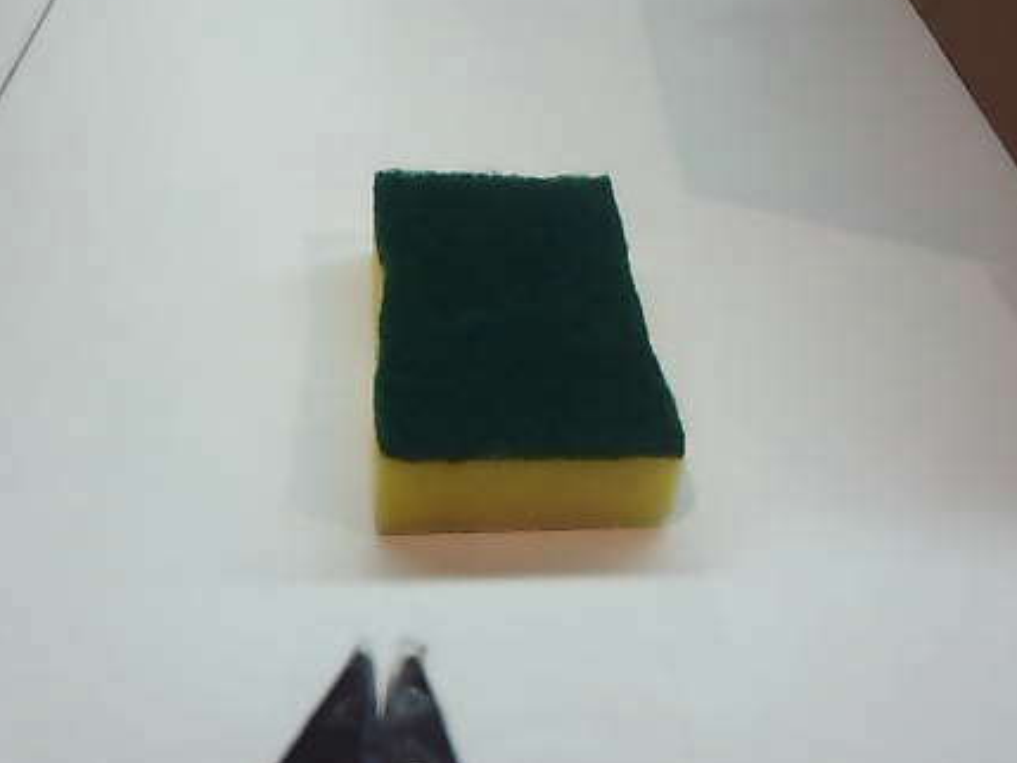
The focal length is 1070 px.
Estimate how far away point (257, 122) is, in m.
0.372
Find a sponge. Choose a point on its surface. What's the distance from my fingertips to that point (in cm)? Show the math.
Where the fingertips would meet: pixel (382, 699), depth ≈ 9.5 cm
Sponge: pixel (522, 401), depth ≈ 24.5 cm
Forward = object depth - fingertip depth = 24.5 - 9.5 = 15.0 cm
Right of the fingertips ≈ 1.7 cm
Down from the fingertips ≈ -0.7 cm
Total distance = sqrt(forward^2 + right^2 + down^2) = sqrt(15.0^2 + 1.7^2 + (-0.7)^2) = 15.1 cm
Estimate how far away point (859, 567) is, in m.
0.251
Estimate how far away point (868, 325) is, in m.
0.315
